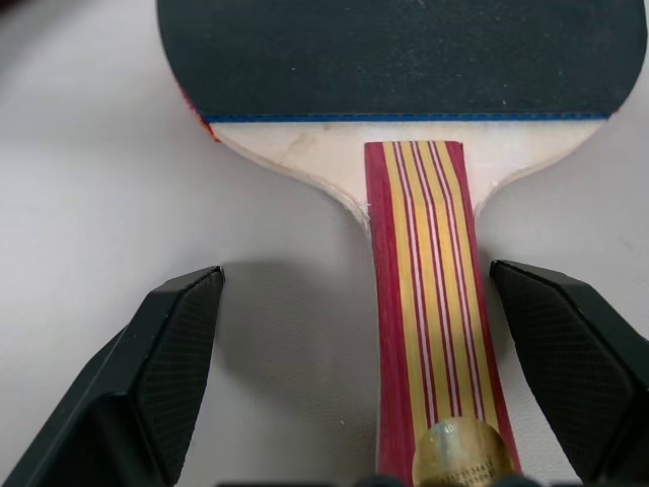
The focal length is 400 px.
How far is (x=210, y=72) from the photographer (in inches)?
4.37

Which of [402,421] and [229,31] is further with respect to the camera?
[229,31]

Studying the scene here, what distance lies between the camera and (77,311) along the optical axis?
100 millimetres

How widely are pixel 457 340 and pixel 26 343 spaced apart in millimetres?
102

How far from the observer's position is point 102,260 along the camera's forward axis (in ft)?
0.343

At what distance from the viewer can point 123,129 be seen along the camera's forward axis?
117mm

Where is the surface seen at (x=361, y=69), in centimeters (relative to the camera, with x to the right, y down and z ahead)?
(1.3, -5.0, 11.3)

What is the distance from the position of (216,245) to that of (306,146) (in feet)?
0.117

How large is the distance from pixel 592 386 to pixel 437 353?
2.7 cm

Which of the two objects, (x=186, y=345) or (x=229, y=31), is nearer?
(x=186, y=345)

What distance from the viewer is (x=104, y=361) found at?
6.3cm

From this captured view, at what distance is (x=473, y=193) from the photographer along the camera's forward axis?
0.342ft

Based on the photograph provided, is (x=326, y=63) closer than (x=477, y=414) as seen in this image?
No

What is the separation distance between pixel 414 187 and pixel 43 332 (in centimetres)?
9.8

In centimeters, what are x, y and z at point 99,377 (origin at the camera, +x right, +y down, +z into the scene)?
(-3.3, 2.0, 6.0)

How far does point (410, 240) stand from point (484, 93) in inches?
2.15

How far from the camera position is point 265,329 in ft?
0.331

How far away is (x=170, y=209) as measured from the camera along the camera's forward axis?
110 mm

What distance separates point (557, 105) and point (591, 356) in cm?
8.1

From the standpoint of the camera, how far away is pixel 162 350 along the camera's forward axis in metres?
0.066

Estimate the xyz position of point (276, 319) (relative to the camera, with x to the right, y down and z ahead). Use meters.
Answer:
(-0.010, 0.019, 0.102)
